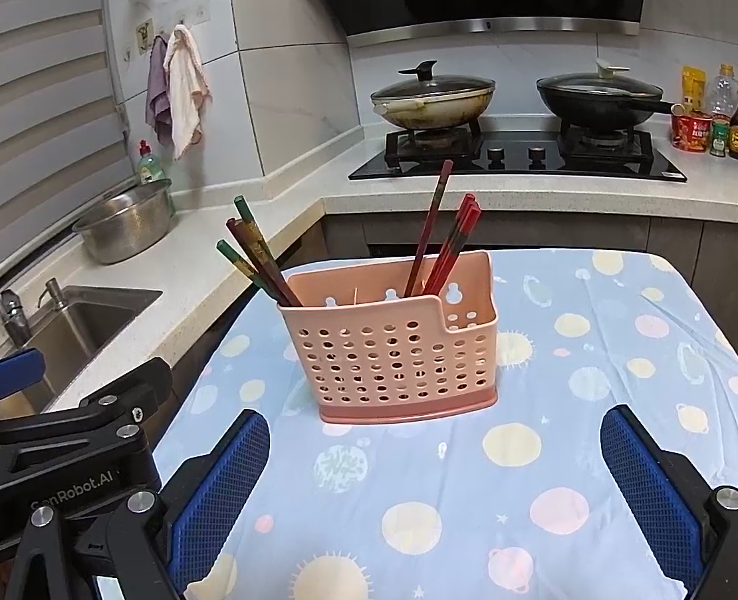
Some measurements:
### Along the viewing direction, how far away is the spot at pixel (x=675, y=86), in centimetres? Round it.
87

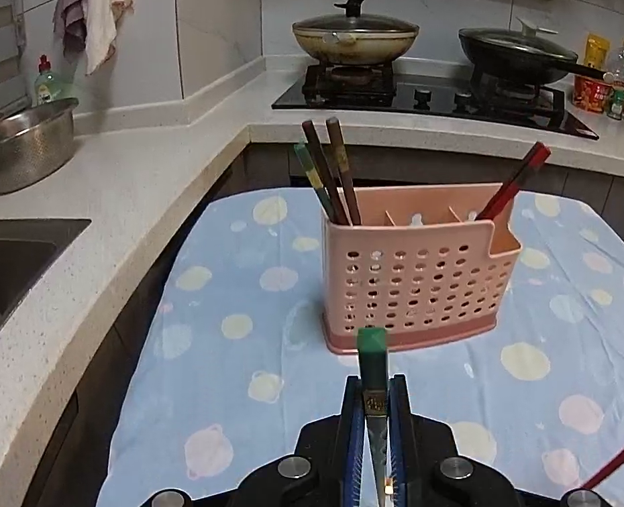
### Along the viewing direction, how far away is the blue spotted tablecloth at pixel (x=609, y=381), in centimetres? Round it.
33

